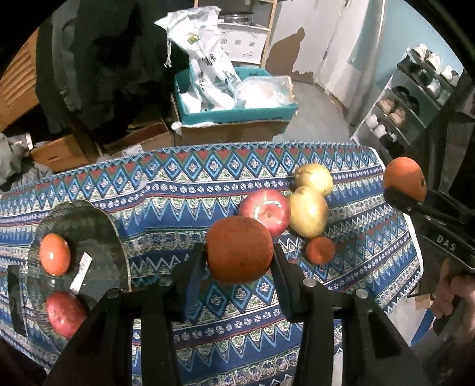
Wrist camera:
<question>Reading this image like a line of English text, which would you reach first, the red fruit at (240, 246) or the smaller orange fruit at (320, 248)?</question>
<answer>The red fruit</answer>
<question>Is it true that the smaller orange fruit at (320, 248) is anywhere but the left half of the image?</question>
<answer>Yes</answer>
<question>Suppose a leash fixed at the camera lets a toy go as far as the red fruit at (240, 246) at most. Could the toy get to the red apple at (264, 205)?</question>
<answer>No</answer>
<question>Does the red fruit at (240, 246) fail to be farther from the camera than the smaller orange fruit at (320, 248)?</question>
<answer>Yes</answer>
